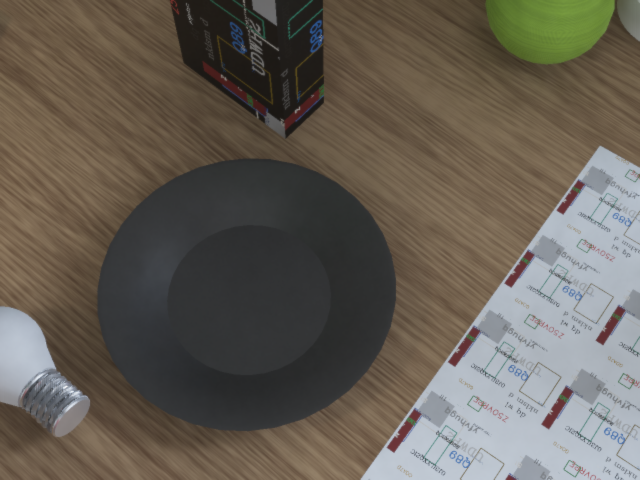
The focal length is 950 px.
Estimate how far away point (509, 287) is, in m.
0.544
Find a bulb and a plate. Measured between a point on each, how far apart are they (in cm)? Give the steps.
Bulb: pixel (36, 376), depth ≈ 48.4 cm
Plate: pixel (246, 294), depth ≈ 53.9 cm
Difference in the image plane ≈ 10.9 cm
Depth difference = 53.9 − 48.4 = 5.5 cm
Straight-line distance = √(difference in the image plane² + depth difference²) = √(10.9² + 5.5²) = 12.2 cm
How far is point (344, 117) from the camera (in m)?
0.599
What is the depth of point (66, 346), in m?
0.530
